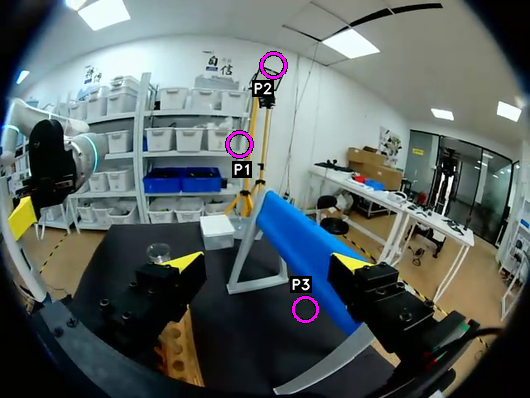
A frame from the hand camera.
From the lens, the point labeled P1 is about 216.5 cm away.
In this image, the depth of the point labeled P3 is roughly 34.4 cm.
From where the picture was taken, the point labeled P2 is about 206.4 cm away.
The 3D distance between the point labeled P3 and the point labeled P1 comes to 208.6 cm.
